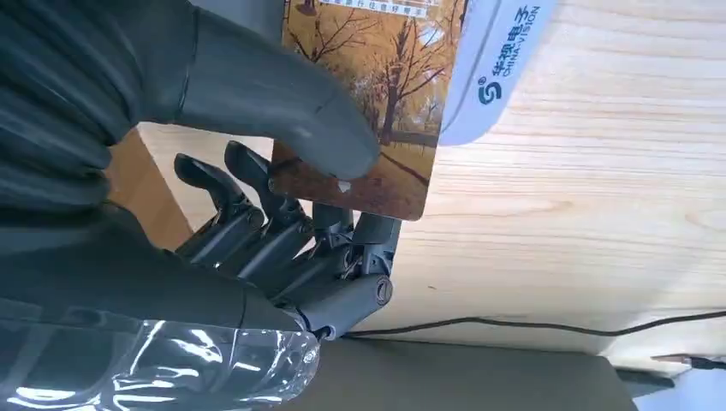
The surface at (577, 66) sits 15cm from the camera.
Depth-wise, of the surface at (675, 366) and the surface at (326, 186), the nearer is the surface at (326, 186).
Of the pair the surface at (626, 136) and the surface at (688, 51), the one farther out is the surface at (626, 136).
